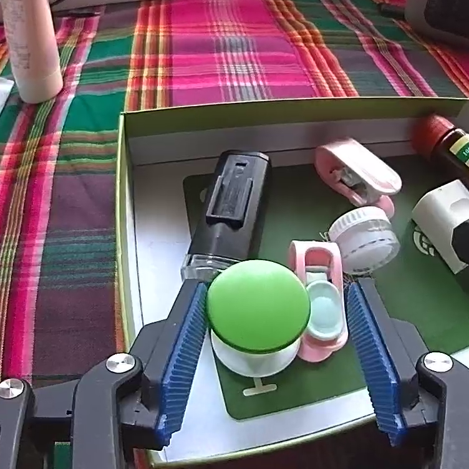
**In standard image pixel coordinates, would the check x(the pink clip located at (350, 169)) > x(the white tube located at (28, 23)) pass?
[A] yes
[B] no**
[A] yes

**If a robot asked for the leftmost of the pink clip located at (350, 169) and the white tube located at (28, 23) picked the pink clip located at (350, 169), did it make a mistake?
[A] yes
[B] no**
[A] yes

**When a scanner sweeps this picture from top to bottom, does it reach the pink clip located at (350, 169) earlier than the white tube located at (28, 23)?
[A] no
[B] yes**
[A] no

